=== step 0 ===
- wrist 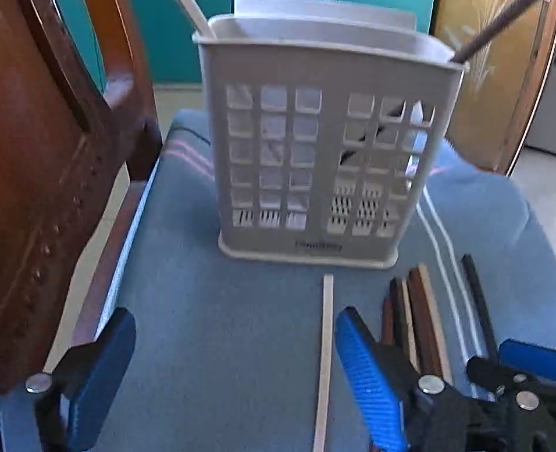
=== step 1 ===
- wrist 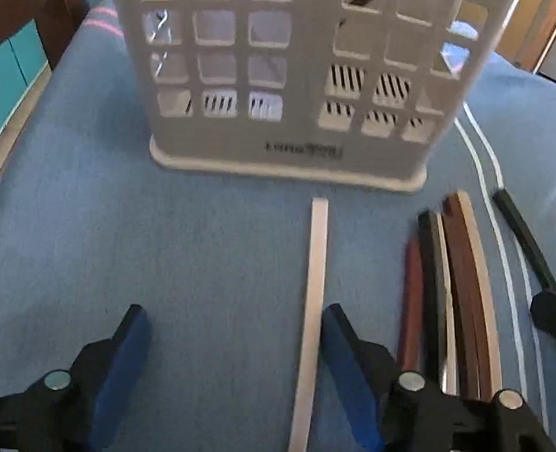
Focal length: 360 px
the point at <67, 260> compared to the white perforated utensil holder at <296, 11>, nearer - The white perforated utensil holder at <296, 11>.
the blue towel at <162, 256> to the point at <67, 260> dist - 3.6cm.
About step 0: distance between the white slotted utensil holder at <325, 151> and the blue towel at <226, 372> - 13.5cm.
